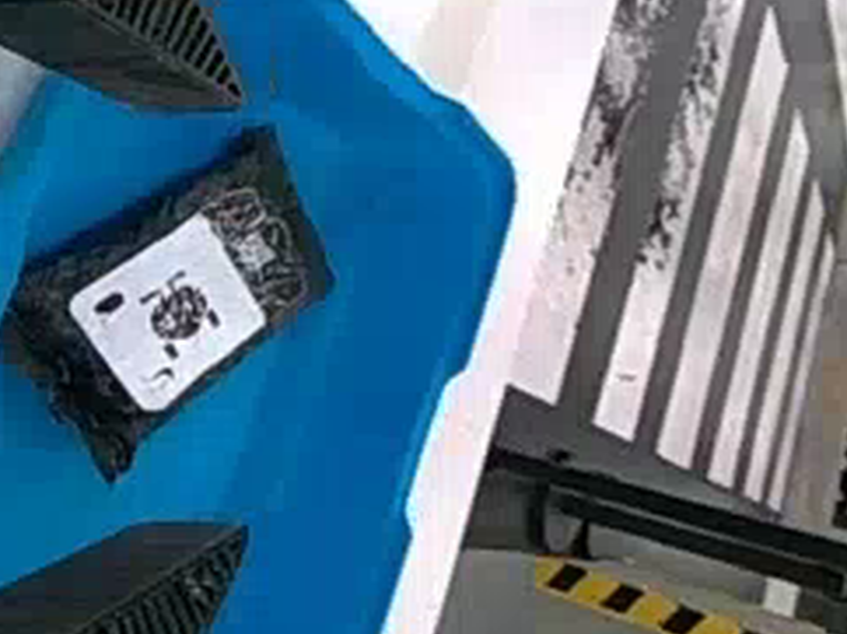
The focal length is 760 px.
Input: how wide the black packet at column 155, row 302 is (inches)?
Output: about 2.9 in
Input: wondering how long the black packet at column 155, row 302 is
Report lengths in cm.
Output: about 12.9 cm
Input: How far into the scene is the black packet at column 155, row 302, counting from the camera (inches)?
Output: about 11.6 in
